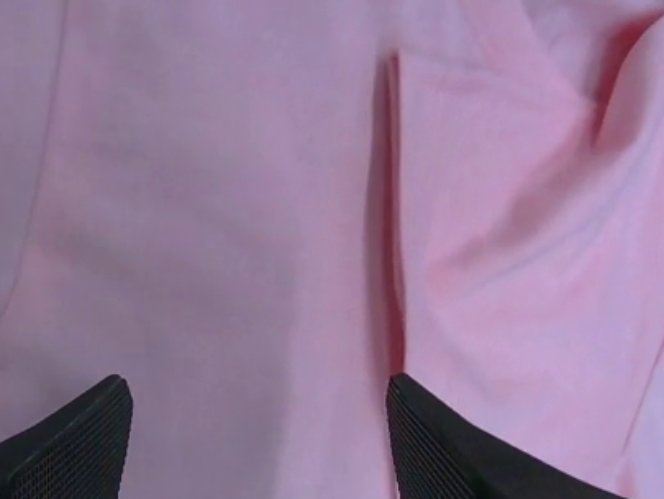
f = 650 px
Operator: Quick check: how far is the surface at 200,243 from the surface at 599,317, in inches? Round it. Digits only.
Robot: 6
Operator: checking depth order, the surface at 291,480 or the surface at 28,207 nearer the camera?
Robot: surface at 28,207
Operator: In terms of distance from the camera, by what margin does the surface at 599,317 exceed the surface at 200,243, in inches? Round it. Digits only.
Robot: 3
